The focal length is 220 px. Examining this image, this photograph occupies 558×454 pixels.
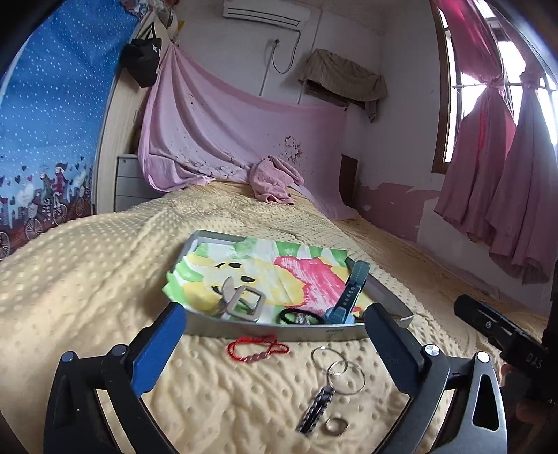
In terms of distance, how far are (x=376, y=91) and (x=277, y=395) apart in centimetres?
221.0

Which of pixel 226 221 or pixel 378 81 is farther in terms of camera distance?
pixel 378 81

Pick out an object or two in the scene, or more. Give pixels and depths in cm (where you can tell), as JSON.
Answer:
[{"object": "buckle", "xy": [244, 302]}, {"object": "black hair tie", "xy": [298, 317]}, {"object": "yellow blanket", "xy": [105, 279], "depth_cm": 20.1}, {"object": "grey tray", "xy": [300, 334], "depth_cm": 21.8}, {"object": "dark fob", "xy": [317, 412], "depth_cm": 14.4}, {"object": "blue watch", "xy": [349, 293], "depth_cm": 25.7}]

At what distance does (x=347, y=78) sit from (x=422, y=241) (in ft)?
4.95

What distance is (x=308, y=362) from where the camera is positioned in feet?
0.65

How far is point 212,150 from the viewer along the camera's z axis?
1329 millimetres

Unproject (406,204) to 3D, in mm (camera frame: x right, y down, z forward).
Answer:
(895, -263, 1255)

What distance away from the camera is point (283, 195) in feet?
3.82

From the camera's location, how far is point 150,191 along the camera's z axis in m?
1.16

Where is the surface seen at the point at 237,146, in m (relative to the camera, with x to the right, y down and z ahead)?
(-0.282, -0.721, 1.464)

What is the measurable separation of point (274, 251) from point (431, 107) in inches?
59.36

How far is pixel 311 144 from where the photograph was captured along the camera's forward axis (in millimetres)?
1668

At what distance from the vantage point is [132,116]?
102.9 cm

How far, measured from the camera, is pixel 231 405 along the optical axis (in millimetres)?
135

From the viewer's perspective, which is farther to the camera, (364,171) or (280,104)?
(364,171)

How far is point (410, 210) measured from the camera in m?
1.22

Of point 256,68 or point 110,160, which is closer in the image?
point 110,160

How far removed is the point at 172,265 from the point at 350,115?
2.02m
